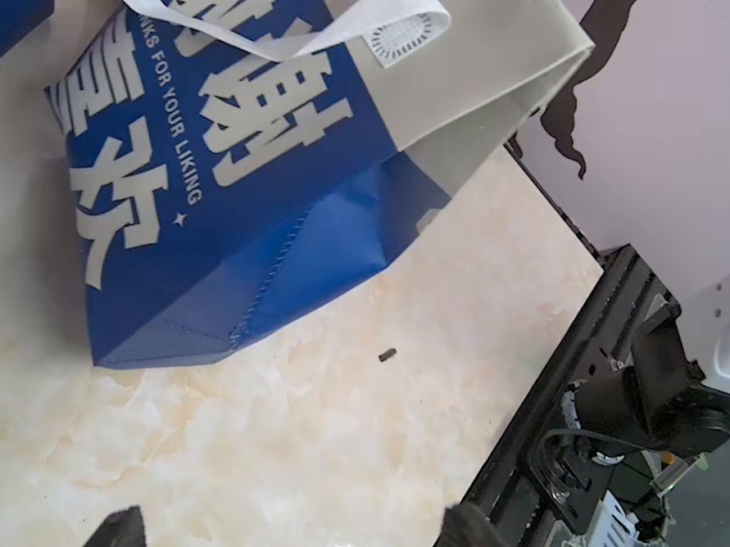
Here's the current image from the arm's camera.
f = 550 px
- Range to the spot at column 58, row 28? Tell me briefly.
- Close to 39.6cm.
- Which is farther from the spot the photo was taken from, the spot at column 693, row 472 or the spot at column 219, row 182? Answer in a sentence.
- The spot at column 693, row 472 is further.
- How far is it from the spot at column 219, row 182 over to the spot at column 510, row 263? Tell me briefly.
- Straight line: 42.8cm.
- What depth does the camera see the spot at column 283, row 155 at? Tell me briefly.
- About 22.6cm.
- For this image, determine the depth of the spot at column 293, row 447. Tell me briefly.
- Maybe 37.2cm.
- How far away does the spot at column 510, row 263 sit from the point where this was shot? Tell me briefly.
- Looks like 60.6cm.
